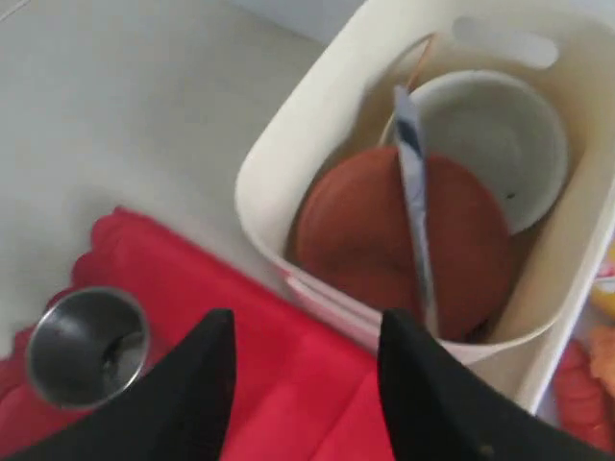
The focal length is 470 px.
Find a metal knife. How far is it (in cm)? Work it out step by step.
Position in the image: (416, 202)
Edges: (400, 85), (438, 321)
Span in the image = sqrt((438 - 400)^2 + (321 - 85)^2) = 239 px
Real span ≈ 17.0 cm
Distance from the camera = focal length * real span / span in the image = 470 * 17.0 / 239 = 33.4 cm
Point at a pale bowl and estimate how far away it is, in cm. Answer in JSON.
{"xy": [501, 143], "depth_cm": 37.1}
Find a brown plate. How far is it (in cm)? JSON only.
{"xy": [383, 240], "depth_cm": 34.9}
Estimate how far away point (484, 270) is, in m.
0.32
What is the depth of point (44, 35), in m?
0.55
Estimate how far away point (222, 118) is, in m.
0.47
